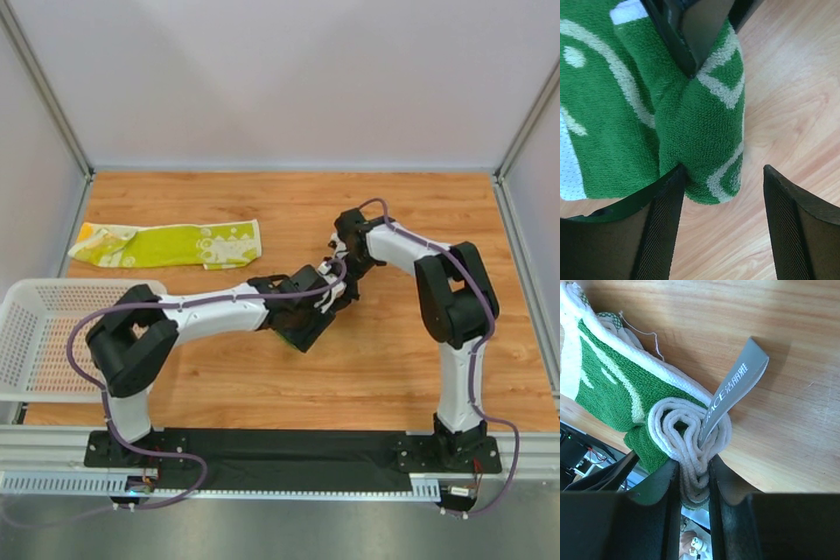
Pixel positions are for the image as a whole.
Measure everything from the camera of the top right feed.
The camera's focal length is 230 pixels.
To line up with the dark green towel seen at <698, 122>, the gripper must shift left.
